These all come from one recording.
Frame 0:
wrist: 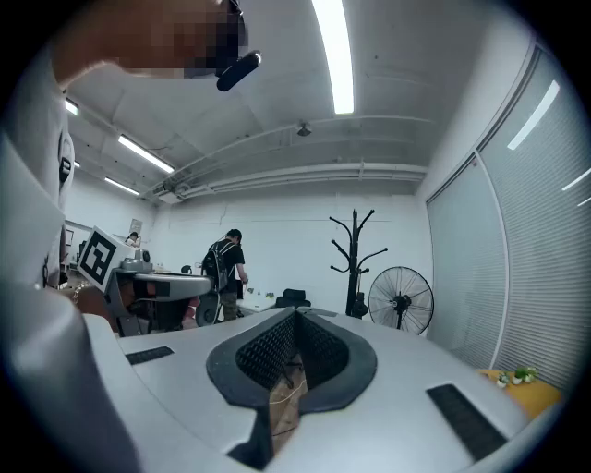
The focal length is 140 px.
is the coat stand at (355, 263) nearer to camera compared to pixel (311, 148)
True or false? true
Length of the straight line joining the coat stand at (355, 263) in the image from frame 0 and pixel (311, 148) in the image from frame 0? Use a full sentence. In the real scene, the coat stand at (355, 263) in the image from frame 0 and pixel (311, 148) in the image from frame 0 are separated by 2.28 meters, point to point.
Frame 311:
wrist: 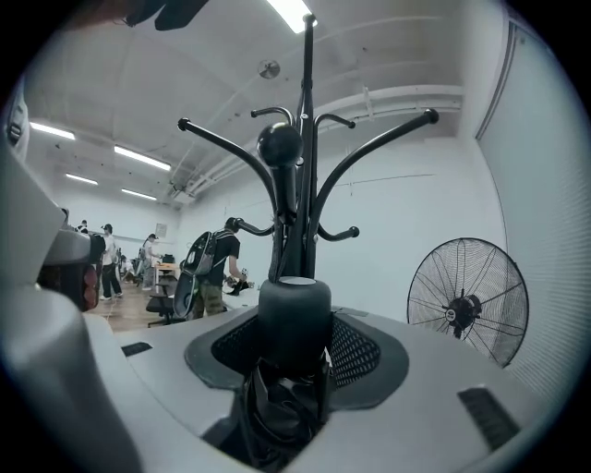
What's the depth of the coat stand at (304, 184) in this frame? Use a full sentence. Relative to the camera, the coat stand at (304, 184) sits at a depth of 0.17 meters.
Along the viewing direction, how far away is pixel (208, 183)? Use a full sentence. Pixel (208, 183) is at a depth of 2.59 meters.
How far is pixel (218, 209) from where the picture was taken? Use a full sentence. From where the picture was taken, pixel (218, 209) is about 2.90 meters away.
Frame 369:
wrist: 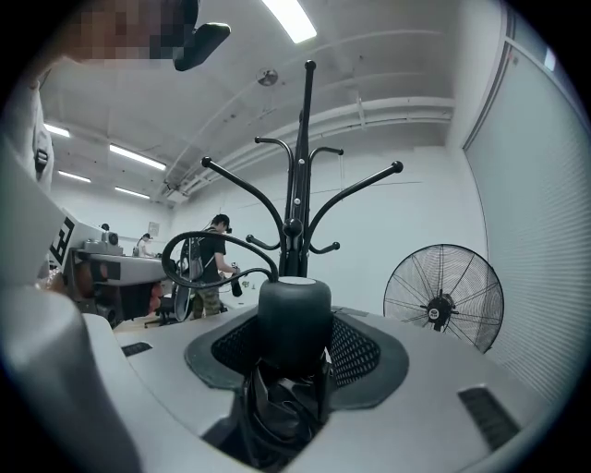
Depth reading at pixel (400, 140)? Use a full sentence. Pixel (400, 140) lies at roughly 1.28 meters from the camera.
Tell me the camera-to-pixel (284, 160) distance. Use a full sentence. From where the picture was taken, pixel (284, 160) is about 2.06 meters away.
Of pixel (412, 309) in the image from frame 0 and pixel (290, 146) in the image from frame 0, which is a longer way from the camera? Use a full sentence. In terms of distance to the camera, between pixel (412, 309) in the image from frame 0 and pixel (290, 146) in the image from frame 0 the larger belongs to pixel (290, 146) in the image from frame 0.
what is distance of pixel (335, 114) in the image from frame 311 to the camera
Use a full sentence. Measured from the camera, pixel (335, 114) in the image from frame 311 is 1.13 meters away.
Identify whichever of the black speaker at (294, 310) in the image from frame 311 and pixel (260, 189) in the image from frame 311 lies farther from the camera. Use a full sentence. Looking at the black speaker at (294, 310) in the image from frame 311 and pixel (260, 189) in the image from frame 311, the one further back is pixel (260, 189) in the image from frame 311.
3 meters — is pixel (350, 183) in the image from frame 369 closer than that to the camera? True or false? true
